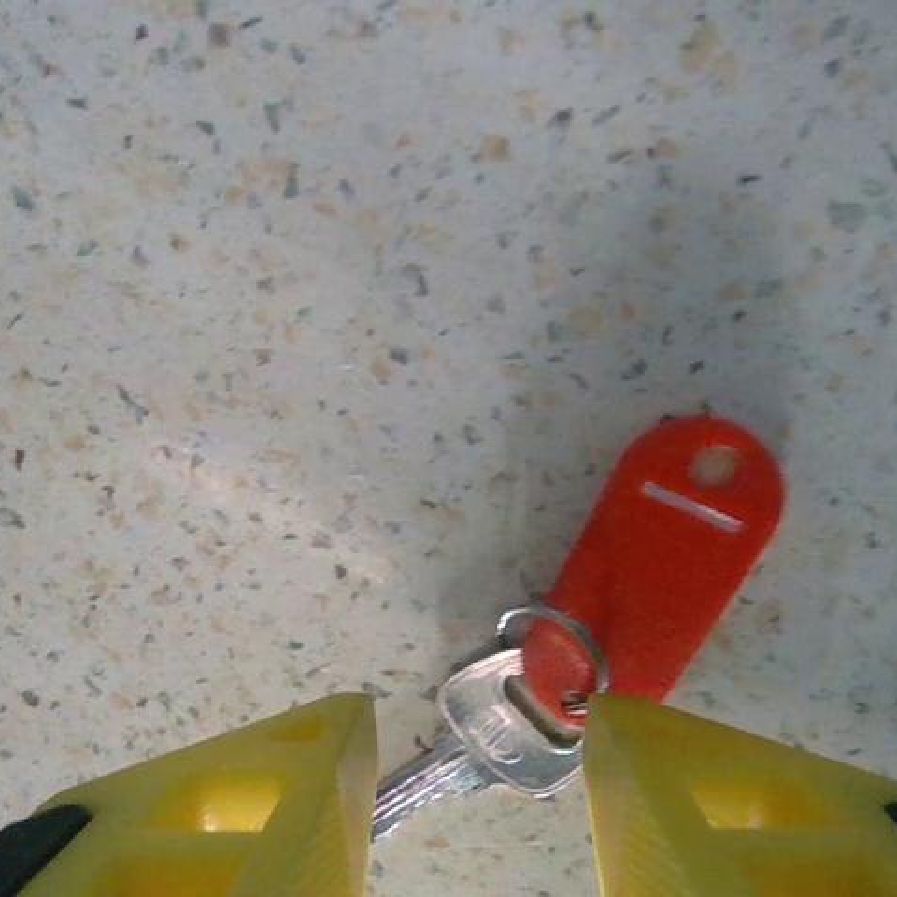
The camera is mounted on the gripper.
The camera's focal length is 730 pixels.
Dragging the red tag located at [662, 550] to the right in the image: away from the centre or toward the centre?
away from the centre
To crop the red tag located at [662, 550] out of this picture while leaving the silver key located at [494, 735] in, which edge, right or left, should the crop come from?
right
